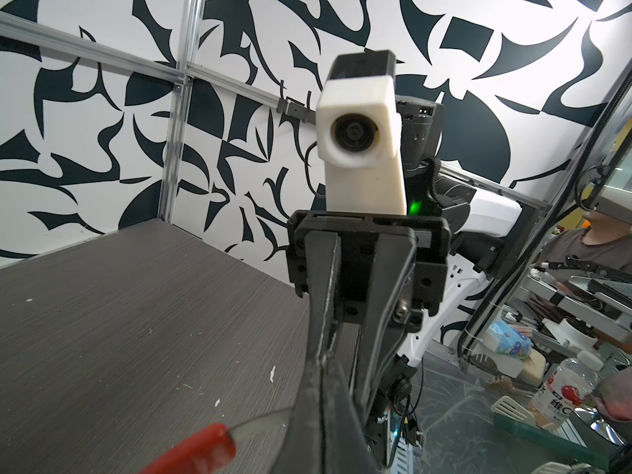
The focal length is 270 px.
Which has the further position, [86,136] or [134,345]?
[86,136]

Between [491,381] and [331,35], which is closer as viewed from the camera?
[331,35]

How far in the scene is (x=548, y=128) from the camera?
22.83 inches

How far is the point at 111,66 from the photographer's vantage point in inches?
23.56

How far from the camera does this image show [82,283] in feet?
1.85

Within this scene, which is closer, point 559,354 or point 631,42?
point 631,42

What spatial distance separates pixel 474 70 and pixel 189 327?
32.33 inches

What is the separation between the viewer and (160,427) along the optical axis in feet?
1.31

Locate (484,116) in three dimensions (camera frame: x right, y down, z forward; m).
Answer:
(0.398, -0.266, 0.607)

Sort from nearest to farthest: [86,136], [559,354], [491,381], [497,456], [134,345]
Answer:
[134,345] → [497,456] → [86,136] → [491,381] → [559,354]

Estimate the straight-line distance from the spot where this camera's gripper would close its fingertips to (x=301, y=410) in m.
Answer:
0.03

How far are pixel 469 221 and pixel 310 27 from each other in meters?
0.61

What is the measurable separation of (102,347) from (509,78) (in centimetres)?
95.5

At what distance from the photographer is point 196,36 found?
2.395 ft

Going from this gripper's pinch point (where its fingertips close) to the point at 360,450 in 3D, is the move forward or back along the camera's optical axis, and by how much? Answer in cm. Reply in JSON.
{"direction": "back", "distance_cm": 3.7}

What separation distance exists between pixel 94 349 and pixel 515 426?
83.9 cm

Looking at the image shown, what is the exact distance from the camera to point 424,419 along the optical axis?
0.56m

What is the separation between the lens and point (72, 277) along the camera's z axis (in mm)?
568

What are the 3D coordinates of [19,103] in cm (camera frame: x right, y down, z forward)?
(-54.4, -23.0, 48.7)

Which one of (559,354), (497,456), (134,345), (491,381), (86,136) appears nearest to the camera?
(134,345)

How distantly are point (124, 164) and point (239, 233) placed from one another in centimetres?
35.8

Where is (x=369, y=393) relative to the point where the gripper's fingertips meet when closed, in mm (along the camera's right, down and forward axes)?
(21, 11, 11)

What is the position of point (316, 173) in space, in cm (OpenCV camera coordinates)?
(0.5, -17.3, 75.2)

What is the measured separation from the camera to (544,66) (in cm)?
55.2

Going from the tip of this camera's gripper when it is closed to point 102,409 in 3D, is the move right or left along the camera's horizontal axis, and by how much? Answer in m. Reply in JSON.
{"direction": "left", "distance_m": 0.307}

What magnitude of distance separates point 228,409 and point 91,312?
0.32 metres

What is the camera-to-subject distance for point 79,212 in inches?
26.05
